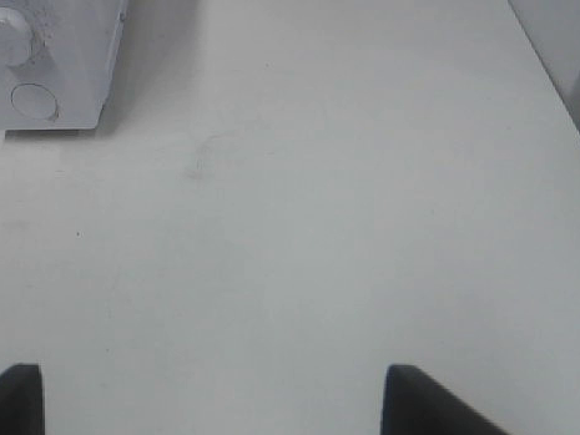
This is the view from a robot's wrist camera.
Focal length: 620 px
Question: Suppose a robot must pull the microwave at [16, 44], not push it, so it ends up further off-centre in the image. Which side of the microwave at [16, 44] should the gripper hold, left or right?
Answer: Left

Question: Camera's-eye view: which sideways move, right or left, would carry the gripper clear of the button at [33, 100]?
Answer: Right

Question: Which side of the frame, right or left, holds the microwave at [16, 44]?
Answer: Left

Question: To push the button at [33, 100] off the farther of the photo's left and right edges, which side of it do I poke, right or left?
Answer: Left

